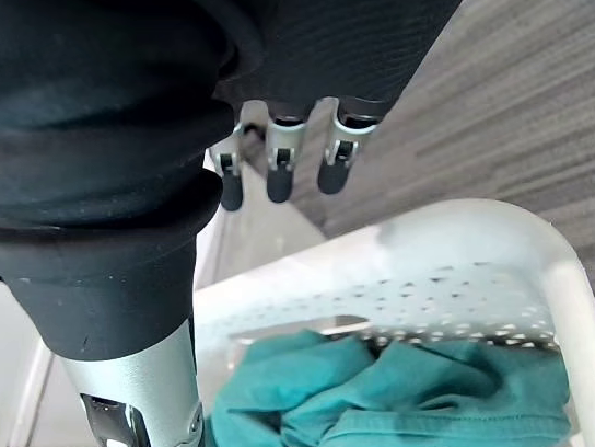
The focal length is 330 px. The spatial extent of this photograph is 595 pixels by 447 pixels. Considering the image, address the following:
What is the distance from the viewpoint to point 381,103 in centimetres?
10.0

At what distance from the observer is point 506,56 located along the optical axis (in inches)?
30.08

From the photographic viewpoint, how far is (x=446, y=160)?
790 millimetres

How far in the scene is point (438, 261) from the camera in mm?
134

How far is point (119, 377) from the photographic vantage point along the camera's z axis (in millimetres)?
58

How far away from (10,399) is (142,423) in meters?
0.425

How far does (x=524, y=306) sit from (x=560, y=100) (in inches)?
27.14

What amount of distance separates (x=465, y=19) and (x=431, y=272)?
3.187 ft

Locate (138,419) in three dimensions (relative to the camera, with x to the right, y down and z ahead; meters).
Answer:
(-0.032, 0.039, 0.062)

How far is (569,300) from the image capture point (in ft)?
0.339

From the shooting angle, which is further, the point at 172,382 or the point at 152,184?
the point at 172,382

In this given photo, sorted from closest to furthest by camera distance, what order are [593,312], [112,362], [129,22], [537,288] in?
[129,22]
[112,362]
[593,312]
[537,288]

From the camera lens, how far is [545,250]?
0.112 metres

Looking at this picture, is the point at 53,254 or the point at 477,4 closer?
the point at 53,254

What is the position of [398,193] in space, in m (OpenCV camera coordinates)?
(0.250, -0.073, 0.855)

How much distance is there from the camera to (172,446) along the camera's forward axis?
69 mm

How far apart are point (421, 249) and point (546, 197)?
24.48 inches

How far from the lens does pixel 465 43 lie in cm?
86.0

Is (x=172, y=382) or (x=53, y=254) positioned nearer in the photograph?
(x=53, y=254)

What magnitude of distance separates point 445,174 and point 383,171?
0.582 ft

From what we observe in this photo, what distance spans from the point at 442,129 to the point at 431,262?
778 mm

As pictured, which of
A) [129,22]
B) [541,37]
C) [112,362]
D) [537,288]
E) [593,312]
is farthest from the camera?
[541,37]

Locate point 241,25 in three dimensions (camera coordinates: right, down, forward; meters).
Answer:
(-0.008, -0.027, 0.046)
